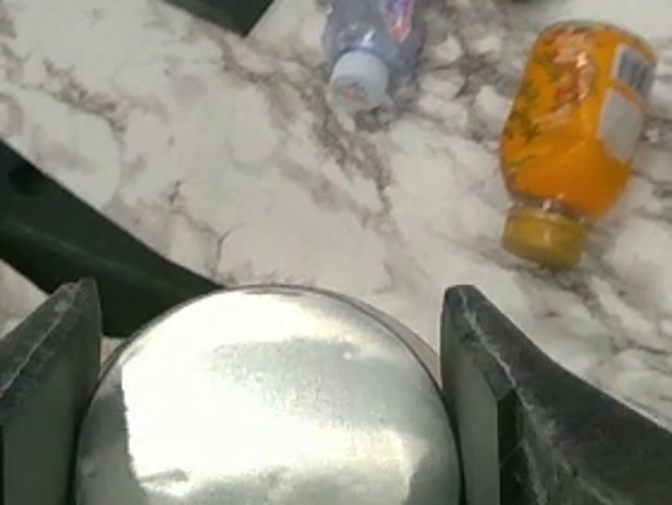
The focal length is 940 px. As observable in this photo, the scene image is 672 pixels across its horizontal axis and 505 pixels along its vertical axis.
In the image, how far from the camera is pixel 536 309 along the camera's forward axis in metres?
0.476

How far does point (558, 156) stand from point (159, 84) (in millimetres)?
285

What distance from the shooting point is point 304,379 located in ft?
0.402

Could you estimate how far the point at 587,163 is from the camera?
1.455 ft

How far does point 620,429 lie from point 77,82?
1.968ft

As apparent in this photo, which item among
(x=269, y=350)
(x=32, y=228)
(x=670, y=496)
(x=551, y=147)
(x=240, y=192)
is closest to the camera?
(x=670, y=496)

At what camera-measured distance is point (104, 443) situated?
0.118 m

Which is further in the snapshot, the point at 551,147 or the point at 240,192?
the point at 240,192

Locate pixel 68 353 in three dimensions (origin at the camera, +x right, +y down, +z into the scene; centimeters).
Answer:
(-3.4, 1.2, 11.8)

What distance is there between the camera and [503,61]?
0.540m

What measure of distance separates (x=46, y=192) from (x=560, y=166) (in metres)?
0.289

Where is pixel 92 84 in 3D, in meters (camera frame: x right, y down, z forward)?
(-0.167, -0.115, 0.632)

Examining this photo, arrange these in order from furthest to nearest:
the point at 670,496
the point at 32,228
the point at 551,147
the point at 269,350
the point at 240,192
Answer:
the point at 240,192
the point at 551,147
the point at 32,228
the point at 269,350
the point at 670,496

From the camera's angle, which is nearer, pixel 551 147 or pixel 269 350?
pixel 269 350

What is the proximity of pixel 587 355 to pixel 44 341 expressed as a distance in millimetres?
378

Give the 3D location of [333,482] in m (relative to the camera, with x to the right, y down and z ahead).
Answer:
(0.000, 0.028, 0.116)

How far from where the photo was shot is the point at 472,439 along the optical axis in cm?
12.0

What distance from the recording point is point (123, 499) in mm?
114

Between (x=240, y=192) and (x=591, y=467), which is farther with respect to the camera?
(x=240, y=192)

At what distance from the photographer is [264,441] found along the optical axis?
11.8cm

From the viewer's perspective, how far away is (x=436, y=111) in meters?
0.540

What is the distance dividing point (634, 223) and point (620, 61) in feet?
0.277

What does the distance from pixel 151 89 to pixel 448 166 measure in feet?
0.701
